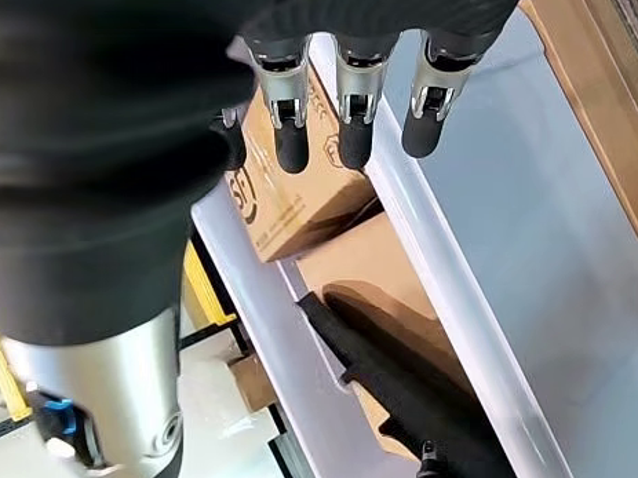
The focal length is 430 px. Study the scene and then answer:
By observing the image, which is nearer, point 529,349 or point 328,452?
point 529,349

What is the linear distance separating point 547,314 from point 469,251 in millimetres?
77

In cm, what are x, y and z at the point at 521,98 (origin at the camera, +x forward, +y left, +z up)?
(32.8, -15.6, 10.8)

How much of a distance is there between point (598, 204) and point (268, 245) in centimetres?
30.5

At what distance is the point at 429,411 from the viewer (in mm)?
352

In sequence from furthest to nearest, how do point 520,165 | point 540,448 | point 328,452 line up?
point 328,452 → point 520,165 → point 540,448

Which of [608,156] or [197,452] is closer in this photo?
[608,156]

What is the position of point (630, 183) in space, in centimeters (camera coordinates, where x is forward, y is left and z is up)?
(37.1, -27.3, 4.8)

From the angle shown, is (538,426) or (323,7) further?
(538,426)

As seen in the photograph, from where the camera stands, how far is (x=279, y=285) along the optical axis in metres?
0.535

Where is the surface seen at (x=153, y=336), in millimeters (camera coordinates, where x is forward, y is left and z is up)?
(73, 27, -16)

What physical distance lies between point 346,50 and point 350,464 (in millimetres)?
503

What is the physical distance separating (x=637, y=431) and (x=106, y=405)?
0.347m

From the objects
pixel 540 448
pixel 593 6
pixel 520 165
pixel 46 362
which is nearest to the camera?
pixel 46 362

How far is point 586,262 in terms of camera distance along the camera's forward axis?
1.025 ft

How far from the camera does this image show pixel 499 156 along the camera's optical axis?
0.957ft

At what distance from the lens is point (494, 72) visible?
0.319 metres

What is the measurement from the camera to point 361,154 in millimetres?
180

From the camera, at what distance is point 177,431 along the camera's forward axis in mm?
91

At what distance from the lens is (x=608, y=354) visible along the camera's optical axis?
29.5 cm

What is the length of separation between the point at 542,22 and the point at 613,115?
106 mm

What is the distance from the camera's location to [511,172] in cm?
29.4

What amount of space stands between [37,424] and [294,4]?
84 millimetres
